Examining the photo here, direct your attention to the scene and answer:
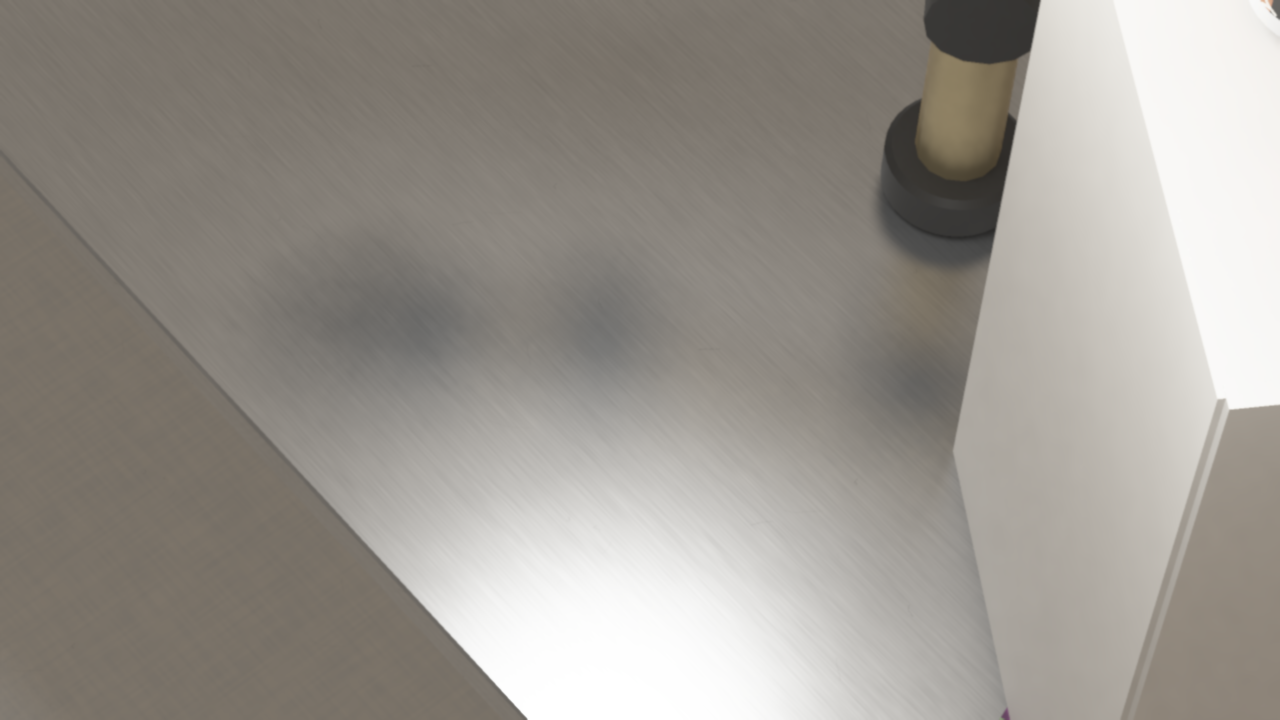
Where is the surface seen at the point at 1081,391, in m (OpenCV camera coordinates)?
(0.209, 0.015, 1.727)

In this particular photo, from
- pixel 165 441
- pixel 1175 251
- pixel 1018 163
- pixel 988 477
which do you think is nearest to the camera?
pixel 1175 251

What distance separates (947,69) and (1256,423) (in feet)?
1.987

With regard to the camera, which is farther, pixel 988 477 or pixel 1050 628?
pixel 988 477

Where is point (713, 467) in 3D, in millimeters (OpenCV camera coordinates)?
(42, 61, 2064)

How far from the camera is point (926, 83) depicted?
209.5 centimetres

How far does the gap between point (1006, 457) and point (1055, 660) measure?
127mm

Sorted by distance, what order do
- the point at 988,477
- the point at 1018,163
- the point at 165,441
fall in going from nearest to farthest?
the point at 1018,163 < the point at 988,477 < the point at 165,441

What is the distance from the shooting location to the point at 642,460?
206.5cm

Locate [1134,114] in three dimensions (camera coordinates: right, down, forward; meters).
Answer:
(0.213, -0.106, 1.571)

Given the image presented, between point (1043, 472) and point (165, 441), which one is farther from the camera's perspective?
point (165, 441)

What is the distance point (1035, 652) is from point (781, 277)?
0.336 m

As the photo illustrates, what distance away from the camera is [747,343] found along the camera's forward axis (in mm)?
2110

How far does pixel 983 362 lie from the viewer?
1.960 m

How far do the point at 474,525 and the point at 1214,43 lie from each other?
0.617 metres

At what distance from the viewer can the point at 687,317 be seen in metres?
2.119

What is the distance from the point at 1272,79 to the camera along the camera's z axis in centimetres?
156.8

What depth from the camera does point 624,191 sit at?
216.7 cm

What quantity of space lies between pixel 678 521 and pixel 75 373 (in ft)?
4.101

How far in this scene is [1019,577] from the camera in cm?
191.9

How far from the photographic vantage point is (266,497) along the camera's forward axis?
10.229 ft

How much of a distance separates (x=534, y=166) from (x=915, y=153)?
8.93 inches
